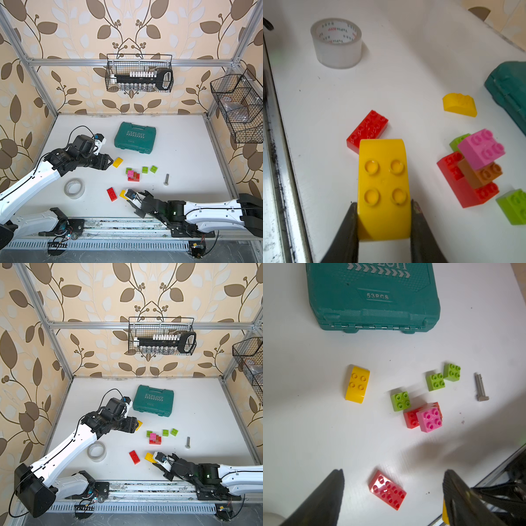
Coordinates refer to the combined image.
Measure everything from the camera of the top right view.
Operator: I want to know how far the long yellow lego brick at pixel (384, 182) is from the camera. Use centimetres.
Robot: Looks like 9.0 cm.
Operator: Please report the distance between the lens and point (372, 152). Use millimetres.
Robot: Depth: 95 mm.
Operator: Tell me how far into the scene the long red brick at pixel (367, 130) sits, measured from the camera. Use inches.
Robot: Its depth is about 8.2 in.
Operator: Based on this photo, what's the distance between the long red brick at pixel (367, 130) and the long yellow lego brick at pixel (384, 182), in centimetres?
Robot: 12.7 cm
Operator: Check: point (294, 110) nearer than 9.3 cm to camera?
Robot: no
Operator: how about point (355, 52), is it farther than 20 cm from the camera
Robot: yes
